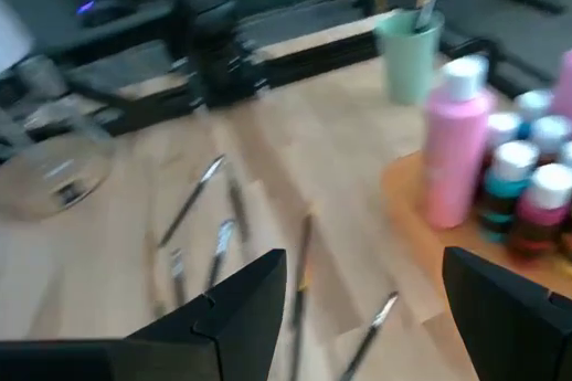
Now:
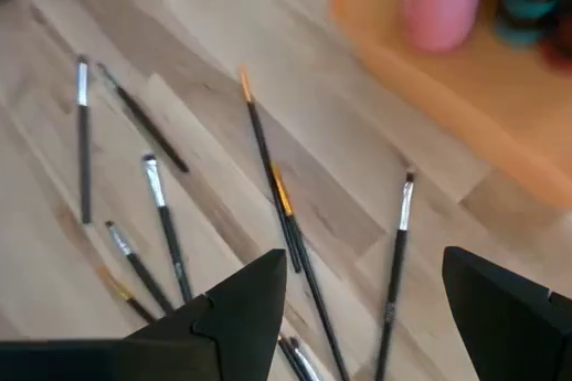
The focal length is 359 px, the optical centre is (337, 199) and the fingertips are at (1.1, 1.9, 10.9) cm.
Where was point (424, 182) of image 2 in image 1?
[402, 302]
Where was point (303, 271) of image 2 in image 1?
[295, 330]
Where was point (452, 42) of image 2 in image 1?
[448, 224]
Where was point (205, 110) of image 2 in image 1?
[279, 210]
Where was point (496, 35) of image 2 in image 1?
[477, 231]
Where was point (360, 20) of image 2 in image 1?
[398, 192]
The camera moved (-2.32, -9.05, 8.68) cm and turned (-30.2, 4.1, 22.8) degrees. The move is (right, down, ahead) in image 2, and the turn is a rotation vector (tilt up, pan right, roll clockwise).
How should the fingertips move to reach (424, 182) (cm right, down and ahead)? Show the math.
In image 1: (402, 302)
Lens distortion: small
With the camera's turn undone = (402, 302) rotated by (30.2, -4.1, -22.8) degrees = (373, 85)
Shift in y = 85 - 182 = -97 px
Pixels from centre = 85 - 199 = -114 px
Depth = (focal length * move down - pixels from centre * move ahead) / shift = (359 * (-9.05) - (-114) * 8.68) / (-97) = (-3248.95 - (-989.52)) / (-97) = -2259.43 / (-97) = 23.3 cm
Right of the camera = (x - centre x) * depth / focal length = (424 - 337) * 23.3 / 359 = 5.6 cm
Down from the camera = (y - centre y) * depth / focal length = (182 - 199) * 23.3 / 359 = -1.1 cm
From the fingertips = (right, down, depth) - fingertips = (5.6, -1.1, 23.3) - (1.1, 1.9, 10.9) = (4.5, -3.0, 12.4) cm
Is that point where the fingertips would close? no
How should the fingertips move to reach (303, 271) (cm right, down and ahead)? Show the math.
In image 1: (295, 330)
Lens distortion: small
With the camera's turn undone = (295, 330) rotated by (30.2, -4.1, -22.8) degrees = (287, 151)
Shift in y = 151 - 271 = -120 px
Pixels from centre = 151 - 199 = -48 px
Depth = (focal length * move down - pixels from centre * move ahead) / shift = (359 * (-9.05) - (-48) * 8.68) / (-120) = (-3248.95 - (-416.64)) / (-120) = -2832.31 / (-120) = 23.6 cm
Right of the camera = (x - centre x) * depth / focal length = (303 - 337) * 23.6 / 359 = -2.2 cm
Down from the camera = (y - centre y) * depth / focal length = (271 - 199) * 23.6 / 359 = 4.7 cm
From the fingertips = (right, down, depth) - fingertips = (-2.2, 4.7, 23.6) - (1.1, 1.9, 10.9) = (-3.3, 2.8, 12.7) cm
Is that point where the fingertips would close? no
